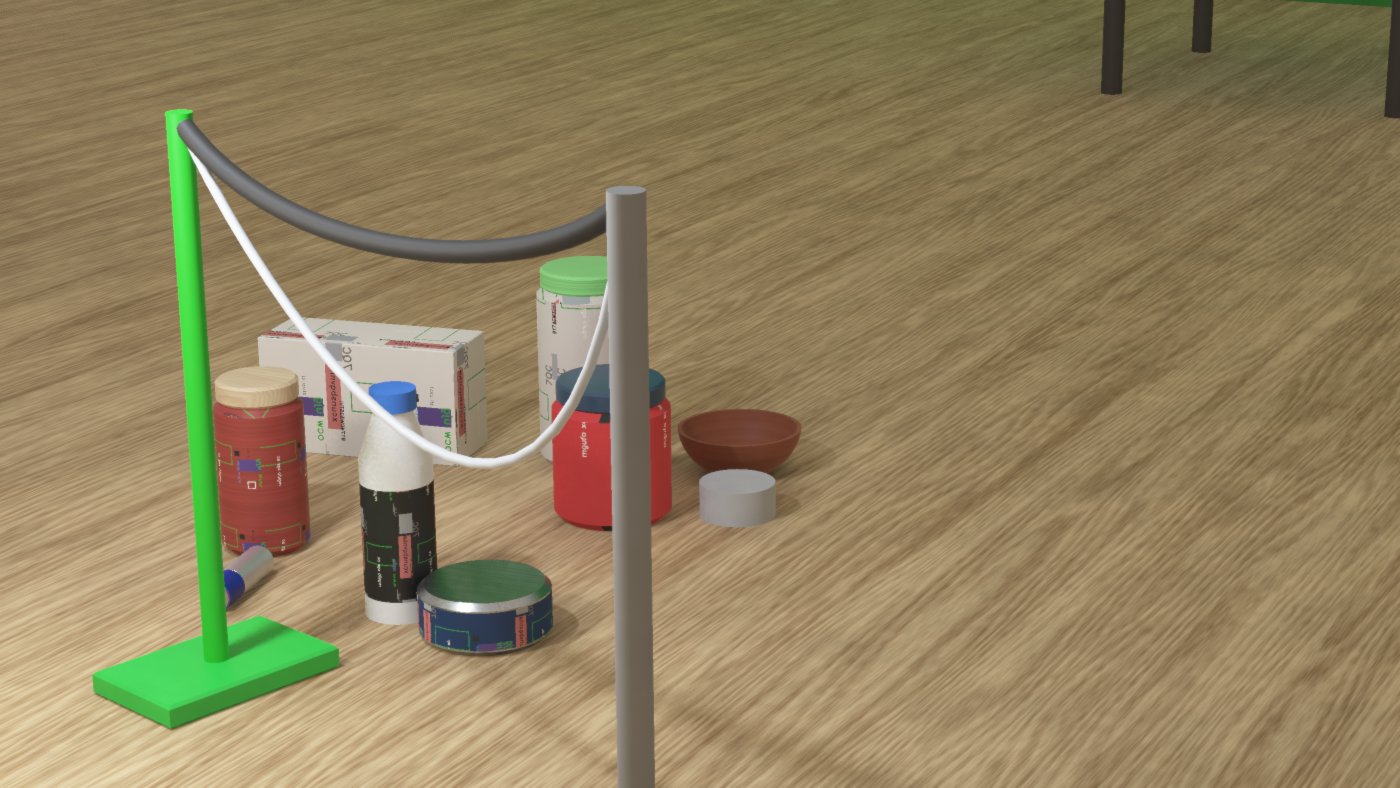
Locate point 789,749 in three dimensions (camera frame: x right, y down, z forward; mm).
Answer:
(51, 202, 1447)

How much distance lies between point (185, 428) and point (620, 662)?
0.852m

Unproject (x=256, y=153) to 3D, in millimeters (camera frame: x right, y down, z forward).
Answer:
(-536, -290, 3080)

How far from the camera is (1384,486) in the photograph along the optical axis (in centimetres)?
187.3

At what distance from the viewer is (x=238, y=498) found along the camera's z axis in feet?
5.688

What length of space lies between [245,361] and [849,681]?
0.856m

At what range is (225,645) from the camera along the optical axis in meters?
1.536

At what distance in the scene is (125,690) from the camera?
4.931 ft

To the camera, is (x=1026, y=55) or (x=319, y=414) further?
(x=1026, y=55)

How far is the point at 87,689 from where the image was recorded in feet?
5.042

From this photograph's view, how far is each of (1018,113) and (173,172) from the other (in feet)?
6.503

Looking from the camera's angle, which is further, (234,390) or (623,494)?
(234,390)

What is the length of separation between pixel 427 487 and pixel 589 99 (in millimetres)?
1846

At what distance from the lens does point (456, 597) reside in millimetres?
1581

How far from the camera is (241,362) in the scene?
7.258ft

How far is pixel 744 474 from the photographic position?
183.4 cm

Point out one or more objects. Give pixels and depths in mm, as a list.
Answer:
- jar (261, 460): 1723 mm
- cylinder (737, 498): 1794 mm

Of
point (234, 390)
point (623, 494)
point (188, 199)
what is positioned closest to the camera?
point (623, 494)
